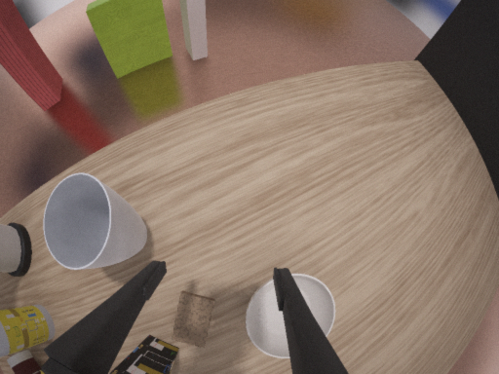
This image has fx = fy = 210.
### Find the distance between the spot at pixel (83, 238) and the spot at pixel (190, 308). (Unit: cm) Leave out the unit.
14

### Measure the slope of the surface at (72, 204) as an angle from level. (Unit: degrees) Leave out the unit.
87

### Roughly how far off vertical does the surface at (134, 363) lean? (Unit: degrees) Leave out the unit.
0

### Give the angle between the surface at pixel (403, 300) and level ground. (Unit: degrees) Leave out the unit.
0

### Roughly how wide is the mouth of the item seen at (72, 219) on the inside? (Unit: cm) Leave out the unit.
8

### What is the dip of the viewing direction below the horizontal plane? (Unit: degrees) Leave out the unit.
72

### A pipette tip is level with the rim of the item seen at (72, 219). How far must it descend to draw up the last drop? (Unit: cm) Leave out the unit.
11

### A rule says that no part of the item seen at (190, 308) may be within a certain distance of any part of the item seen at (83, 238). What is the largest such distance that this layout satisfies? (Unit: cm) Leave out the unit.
7

